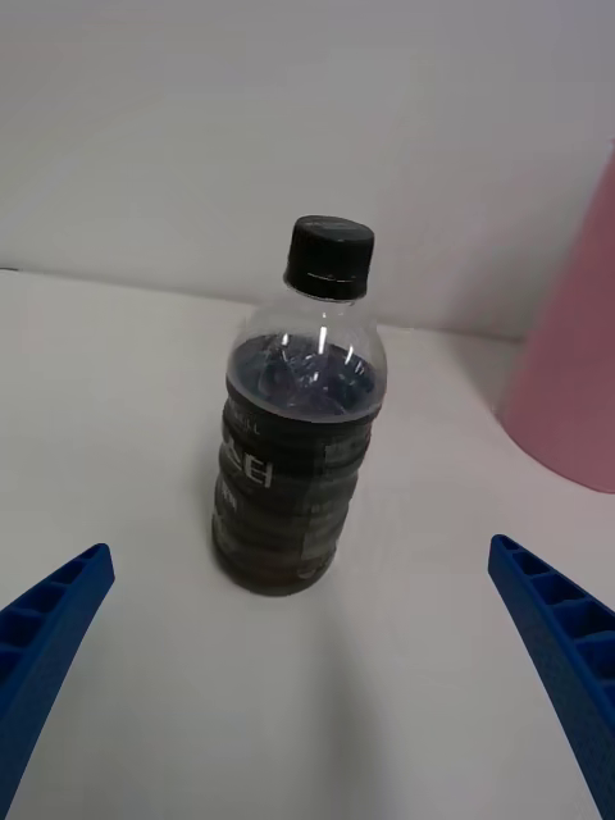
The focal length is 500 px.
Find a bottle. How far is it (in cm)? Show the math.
Location: (299, 434)
Opposite edges: (226, 382), (370, 427)
Size in pixels = √((370 − 226)² + (427 − 382)²) = 151 px
Physical size ≈ 6.4 cm
Distance = focal length × physical size ÷ size in pixels = 500 × 6.4 ÷ 151 = 21.2 cm
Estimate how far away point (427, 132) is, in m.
0.464
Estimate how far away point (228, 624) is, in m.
0.241
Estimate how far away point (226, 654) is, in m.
0.229
